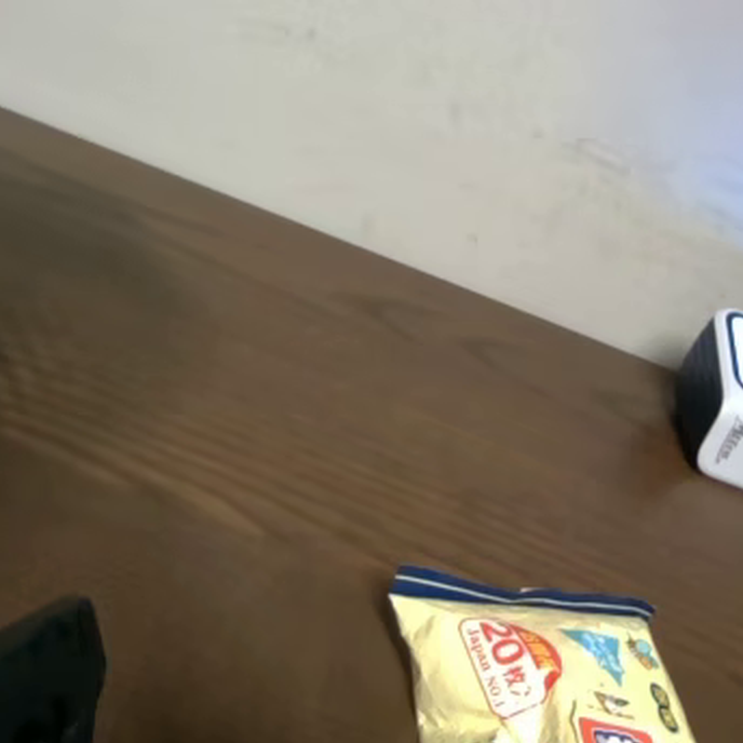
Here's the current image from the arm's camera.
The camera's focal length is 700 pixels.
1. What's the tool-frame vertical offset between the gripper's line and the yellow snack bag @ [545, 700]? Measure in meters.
down 0.139 m
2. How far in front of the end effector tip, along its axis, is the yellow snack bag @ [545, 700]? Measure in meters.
0.106 m
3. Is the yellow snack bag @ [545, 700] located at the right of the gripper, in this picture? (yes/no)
yes
